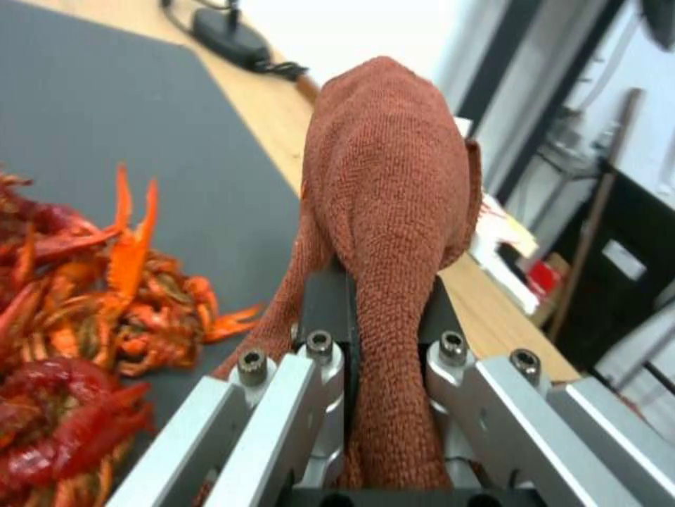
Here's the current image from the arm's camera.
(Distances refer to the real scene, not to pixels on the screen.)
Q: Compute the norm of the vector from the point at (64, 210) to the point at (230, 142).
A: About 24 cm.
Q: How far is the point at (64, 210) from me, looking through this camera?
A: About 20 cm.
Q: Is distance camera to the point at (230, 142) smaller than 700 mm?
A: Yes.
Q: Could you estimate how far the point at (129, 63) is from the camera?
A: About 44 cm.
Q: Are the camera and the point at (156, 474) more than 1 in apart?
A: Yes.
